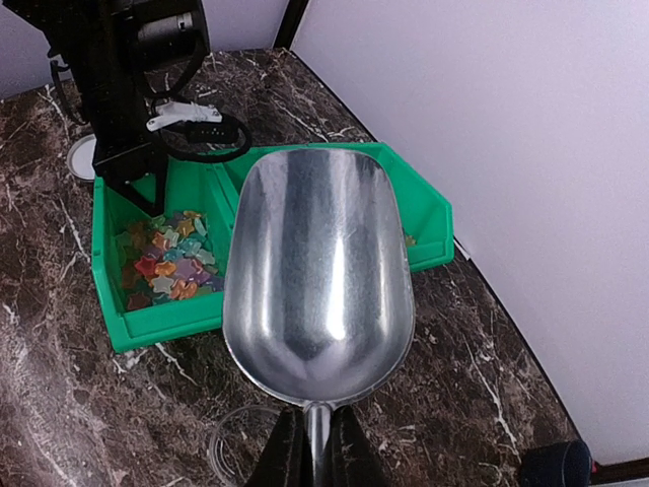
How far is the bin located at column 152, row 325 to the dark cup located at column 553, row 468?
roughly 51.7 centimeters

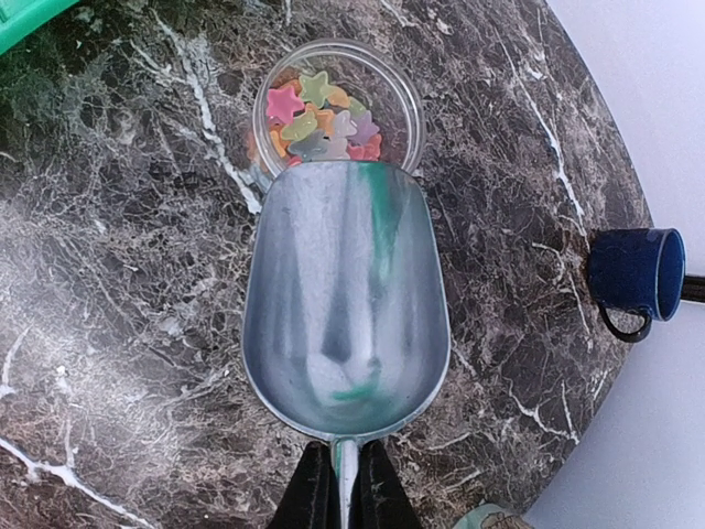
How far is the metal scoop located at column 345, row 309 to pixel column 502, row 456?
roughly 30.4 centimeters

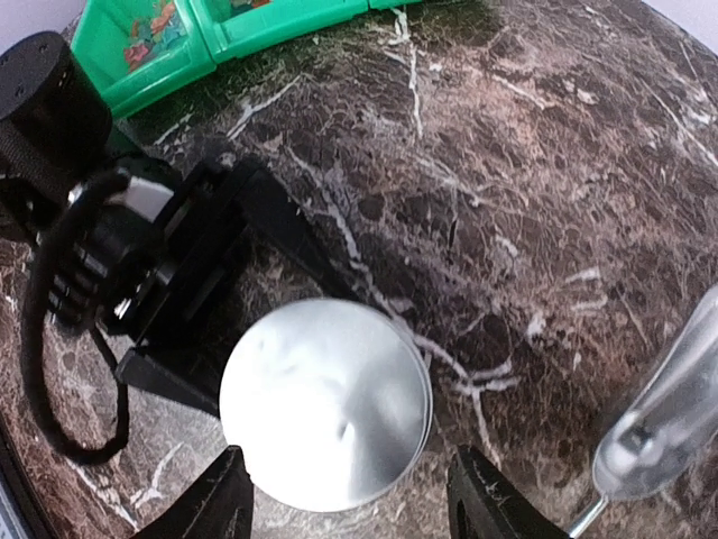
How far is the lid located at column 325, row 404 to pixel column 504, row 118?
roughly 20.3 centimeters

